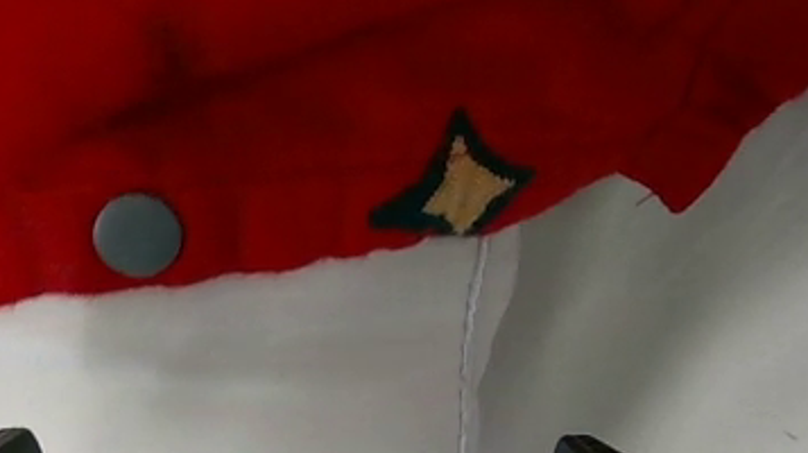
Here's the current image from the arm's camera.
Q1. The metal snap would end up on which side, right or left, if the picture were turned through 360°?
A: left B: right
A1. A

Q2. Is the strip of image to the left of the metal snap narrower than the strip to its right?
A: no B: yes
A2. B

